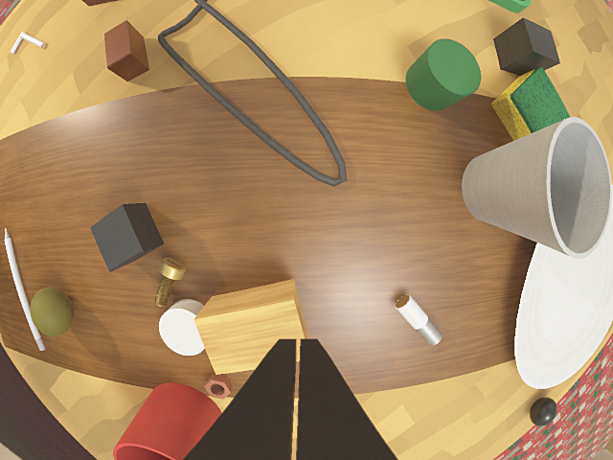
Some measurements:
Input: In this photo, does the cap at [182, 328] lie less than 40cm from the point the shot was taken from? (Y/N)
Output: Y.
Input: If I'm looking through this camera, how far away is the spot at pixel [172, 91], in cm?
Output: 18.1
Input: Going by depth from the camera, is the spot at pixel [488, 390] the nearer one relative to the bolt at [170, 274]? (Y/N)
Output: N.
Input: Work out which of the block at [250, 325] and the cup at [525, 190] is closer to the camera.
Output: cup
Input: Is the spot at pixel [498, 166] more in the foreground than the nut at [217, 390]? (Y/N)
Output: Y.
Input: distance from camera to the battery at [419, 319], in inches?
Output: 7.7
